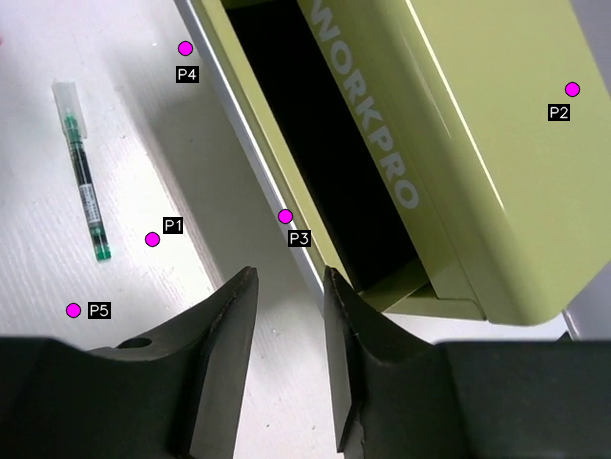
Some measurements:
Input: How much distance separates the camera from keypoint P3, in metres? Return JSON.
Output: {"answer_m": 0.208}
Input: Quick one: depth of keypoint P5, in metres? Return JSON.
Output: {"answer_m": 0.275}
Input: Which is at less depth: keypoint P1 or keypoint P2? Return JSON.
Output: {"answer": "keypoint P2"}
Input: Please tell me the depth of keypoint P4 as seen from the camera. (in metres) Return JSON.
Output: {"answer_m": 0.337}
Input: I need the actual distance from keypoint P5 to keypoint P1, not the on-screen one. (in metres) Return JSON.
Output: {"answer_m": 0.076}
